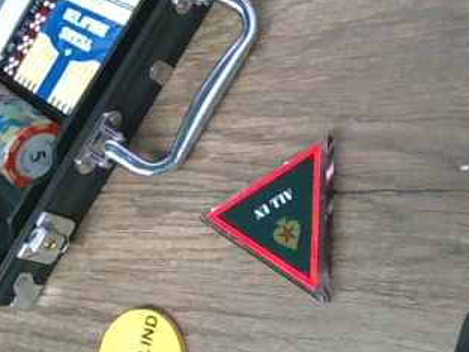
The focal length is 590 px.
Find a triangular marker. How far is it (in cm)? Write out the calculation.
Pixel: (278, 218)
Opposite edges: (266, 177), (330, 277)
Apparent span = √((330 − 266)² + (277 − 177)²) = 119 px
True span ≈ 4.9 cm
Depth = focal length × true span ÷ apparent span = 590 × 4.9 ÷ 119 = 24.3 cm
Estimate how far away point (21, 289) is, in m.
0.309
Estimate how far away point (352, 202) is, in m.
0.241
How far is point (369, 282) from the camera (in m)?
0.227
